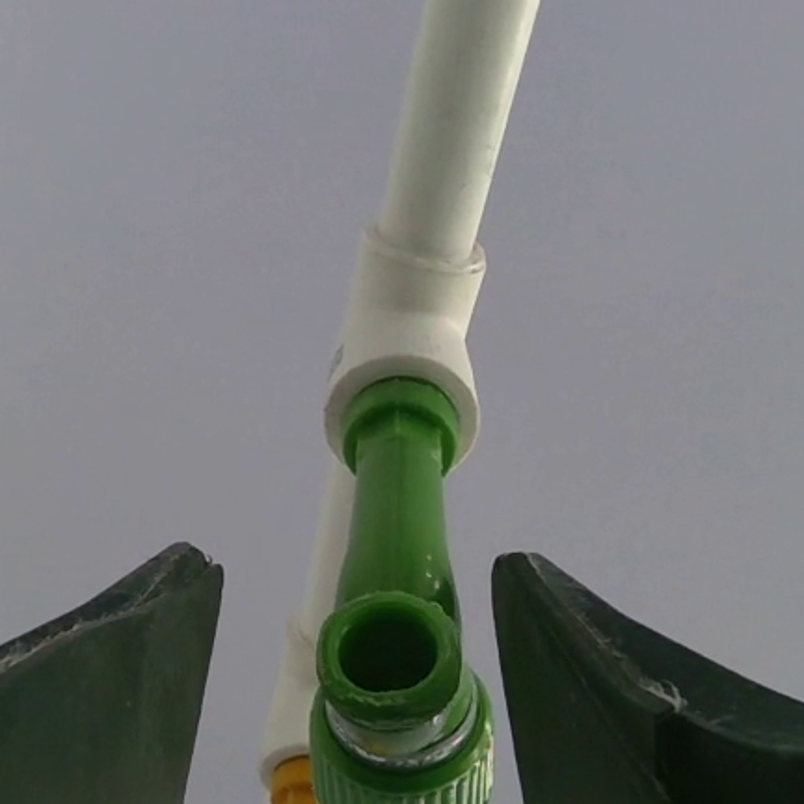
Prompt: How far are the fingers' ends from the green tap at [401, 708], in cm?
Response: 4.2

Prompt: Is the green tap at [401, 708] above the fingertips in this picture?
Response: no

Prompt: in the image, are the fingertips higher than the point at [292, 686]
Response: yes

